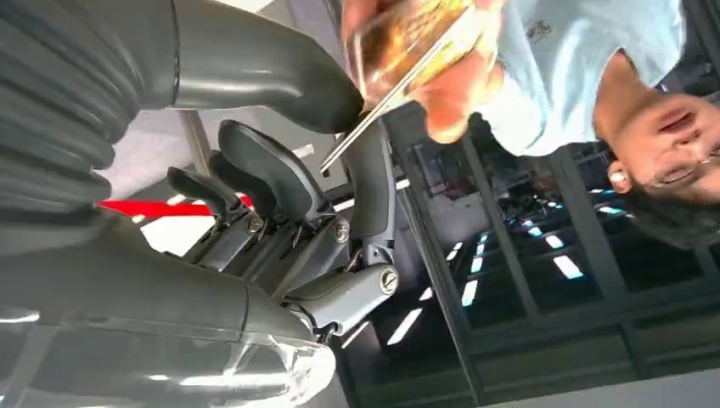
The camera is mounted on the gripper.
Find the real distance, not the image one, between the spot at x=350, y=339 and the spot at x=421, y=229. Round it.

~1.6 m

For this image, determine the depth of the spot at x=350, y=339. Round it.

Its depth is about 4.1 m.

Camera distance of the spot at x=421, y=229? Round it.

That's 3.4 m.

